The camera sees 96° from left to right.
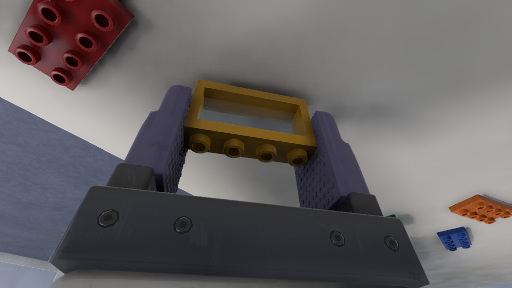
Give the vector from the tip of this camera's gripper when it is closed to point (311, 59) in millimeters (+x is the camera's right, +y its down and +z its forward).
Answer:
(35, -38, 1)

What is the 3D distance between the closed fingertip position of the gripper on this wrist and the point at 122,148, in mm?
117

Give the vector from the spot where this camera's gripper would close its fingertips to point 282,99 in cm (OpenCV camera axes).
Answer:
(1.9, -1.5, 0.3)

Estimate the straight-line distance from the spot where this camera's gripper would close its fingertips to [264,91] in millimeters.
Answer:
30

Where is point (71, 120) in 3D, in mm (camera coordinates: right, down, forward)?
(-130, -17, 164)

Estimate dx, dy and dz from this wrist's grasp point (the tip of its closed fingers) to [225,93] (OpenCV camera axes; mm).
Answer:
(-13, -18, -3)

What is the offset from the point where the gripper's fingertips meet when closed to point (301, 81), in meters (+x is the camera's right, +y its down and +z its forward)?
(0.032, -0.028, 0.011)

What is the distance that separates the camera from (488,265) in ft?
1.398

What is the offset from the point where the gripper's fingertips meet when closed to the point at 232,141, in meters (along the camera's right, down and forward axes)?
(-0.007, 0.009, -0.024)

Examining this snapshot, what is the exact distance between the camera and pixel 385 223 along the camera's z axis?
2.92 inches

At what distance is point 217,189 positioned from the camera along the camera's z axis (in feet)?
0.758

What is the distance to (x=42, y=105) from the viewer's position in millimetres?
154

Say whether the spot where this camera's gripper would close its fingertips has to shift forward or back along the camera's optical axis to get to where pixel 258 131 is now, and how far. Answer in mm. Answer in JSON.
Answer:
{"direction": "back", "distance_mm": 20}

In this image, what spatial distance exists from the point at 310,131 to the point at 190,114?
60 millimetres

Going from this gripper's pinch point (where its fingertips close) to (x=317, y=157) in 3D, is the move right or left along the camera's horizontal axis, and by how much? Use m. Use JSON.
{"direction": "right", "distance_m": 0.034}

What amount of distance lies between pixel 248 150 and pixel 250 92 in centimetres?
3.6

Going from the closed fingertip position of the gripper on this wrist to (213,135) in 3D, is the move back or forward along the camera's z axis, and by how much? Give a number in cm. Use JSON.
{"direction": "back", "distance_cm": 2.4}

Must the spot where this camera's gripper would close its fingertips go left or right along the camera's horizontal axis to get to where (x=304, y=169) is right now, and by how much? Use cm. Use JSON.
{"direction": "right", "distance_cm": 3.0}

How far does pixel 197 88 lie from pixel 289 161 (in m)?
0.061

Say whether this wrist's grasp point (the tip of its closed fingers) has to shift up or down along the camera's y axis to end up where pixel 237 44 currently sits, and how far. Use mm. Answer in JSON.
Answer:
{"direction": "up", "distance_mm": 43}
